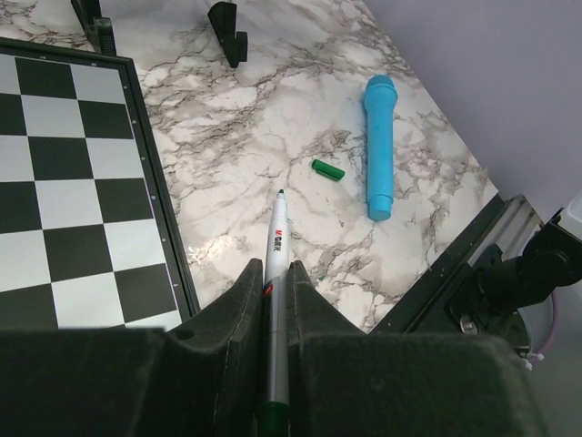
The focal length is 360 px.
1. How far back from the lens is the white marker located at (277, 238), in mm?
Maybe 159 mm.
2. whats closer to the camera the point at (330, 210) or the point at (57, 77)
The closer one is the point at (57, 77).
3. At what distance from the camera does the point at (278, 223) appear, in mm?
169 mm or so.
